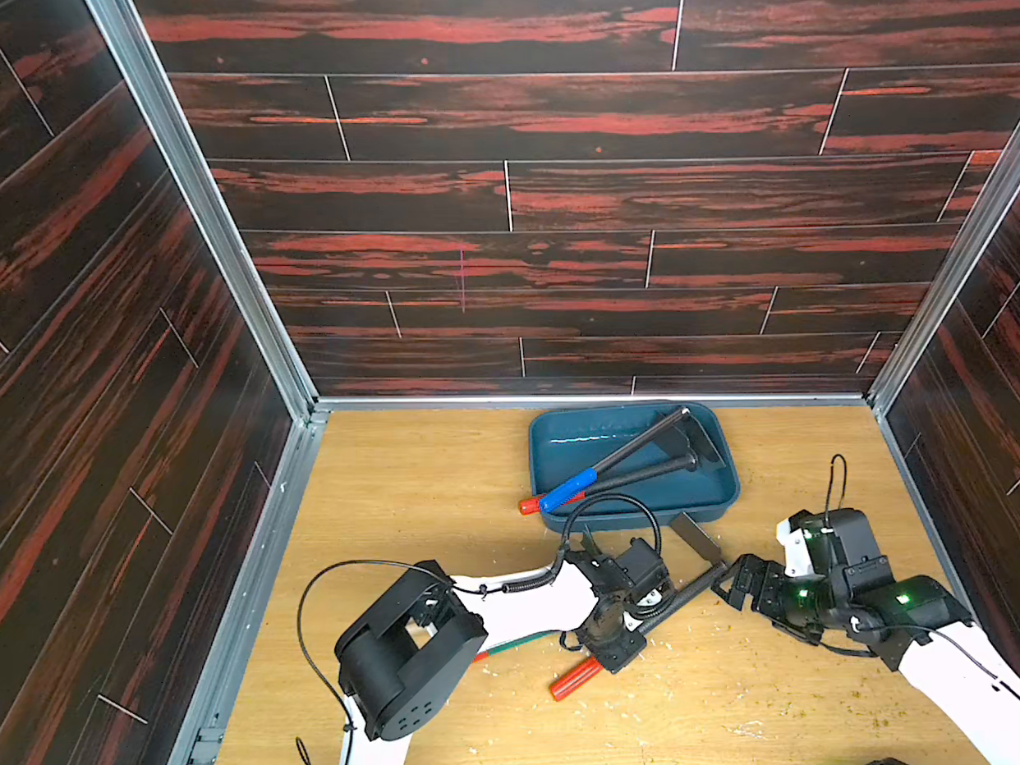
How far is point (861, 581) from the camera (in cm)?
59.8
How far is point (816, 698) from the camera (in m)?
0.863
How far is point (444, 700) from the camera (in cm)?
50.9
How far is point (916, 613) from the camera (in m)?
0.537
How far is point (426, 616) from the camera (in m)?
0.542
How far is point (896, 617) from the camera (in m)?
0.536
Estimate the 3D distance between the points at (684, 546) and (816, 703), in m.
0.297
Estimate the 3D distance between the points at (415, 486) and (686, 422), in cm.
51.0
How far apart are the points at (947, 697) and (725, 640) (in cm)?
42.6
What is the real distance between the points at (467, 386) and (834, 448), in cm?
73.9
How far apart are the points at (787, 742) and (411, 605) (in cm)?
60.2
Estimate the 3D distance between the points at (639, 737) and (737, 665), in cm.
18.6
